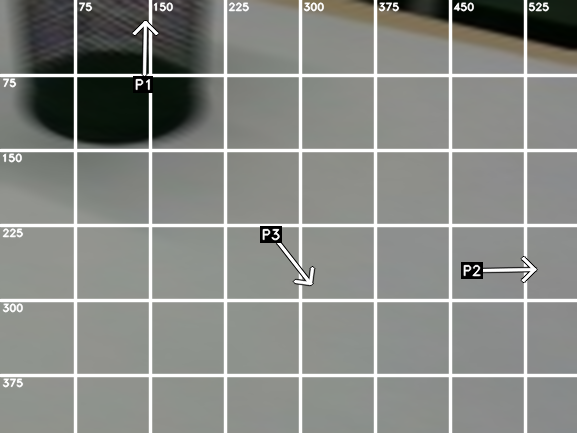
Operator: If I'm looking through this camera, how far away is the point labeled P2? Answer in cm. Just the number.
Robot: 28.8
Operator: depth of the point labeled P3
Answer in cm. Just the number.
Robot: 26.3
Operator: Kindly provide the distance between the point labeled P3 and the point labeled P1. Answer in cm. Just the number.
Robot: 12.4
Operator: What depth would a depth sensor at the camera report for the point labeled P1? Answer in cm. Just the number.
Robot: 29.9
